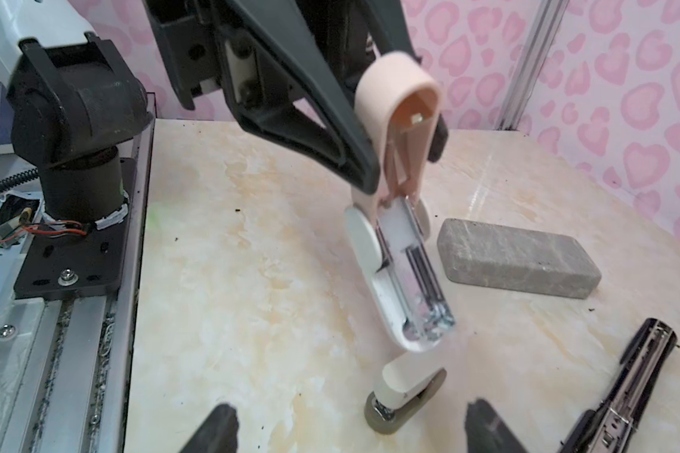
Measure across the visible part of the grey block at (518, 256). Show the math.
Real size ≈ 6.7 cm
Endpoints: (514, 290), (523, 229)
Apparent size = √((523 − 514)² + (290 − 229)²) = 62 px
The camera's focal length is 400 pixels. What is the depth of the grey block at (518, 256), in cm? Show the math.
Distance = focal length × real size ÷ apparent size = 400 × 6.7 ÷ 62 = 43.2 cm
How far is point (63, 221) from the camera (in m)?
0.352
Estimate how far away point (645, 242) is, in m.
0.558
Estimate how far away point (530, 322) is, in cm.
38.8
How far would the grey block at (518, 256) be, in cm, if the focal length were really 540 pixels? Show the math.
Distance = focal length × real size ÷ apparent size = 540 × 6.7 ÷ 62 = 58.4 cm
